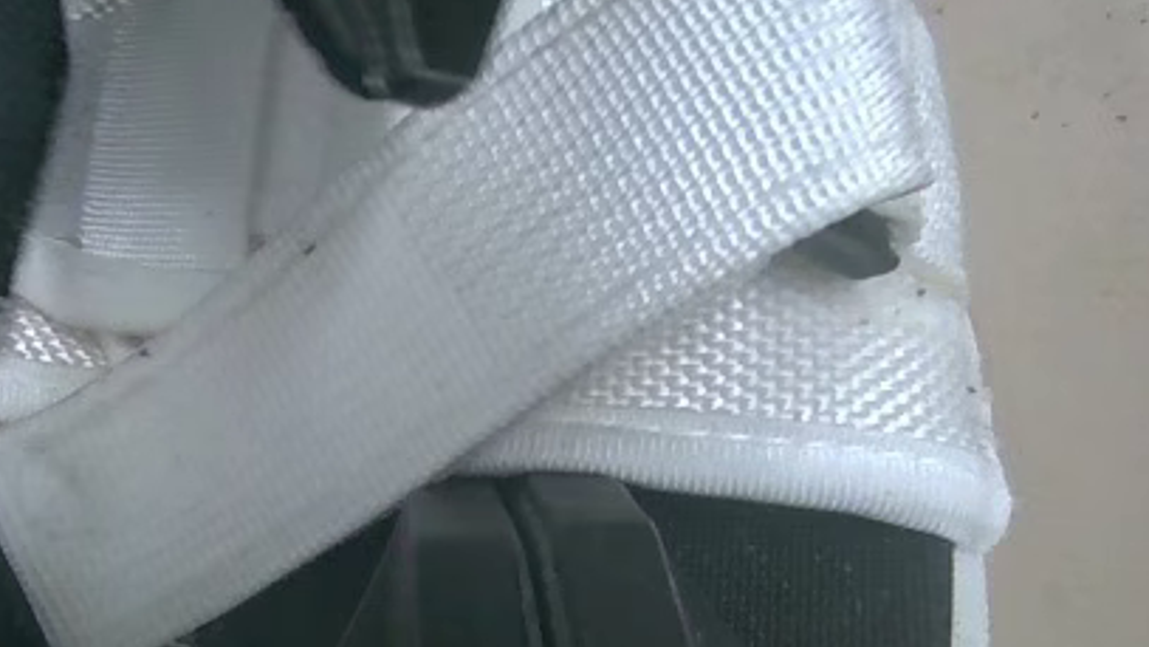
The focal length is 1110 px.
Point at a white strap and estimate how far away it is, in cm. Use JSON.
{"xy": [710, 103], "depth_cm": 8.1}
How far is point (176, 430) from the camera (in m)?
0.090
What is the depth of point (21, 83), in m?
0.100
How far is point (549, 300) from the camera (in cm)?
8.2
